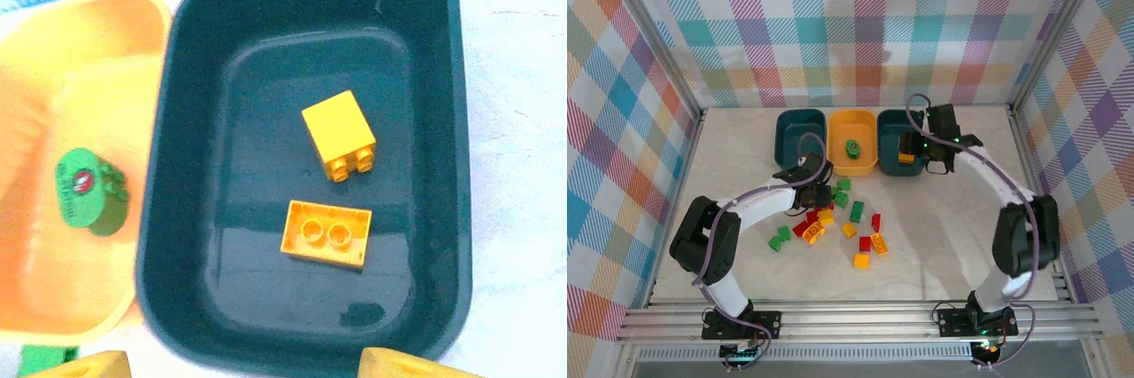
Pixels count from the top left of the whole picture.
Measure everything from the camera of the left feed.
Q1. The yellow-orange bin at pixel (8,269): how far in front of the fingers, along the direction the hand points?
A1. About 0.194 m.

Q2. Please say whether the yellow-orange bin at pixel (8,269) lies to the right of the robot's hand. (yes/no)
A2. no

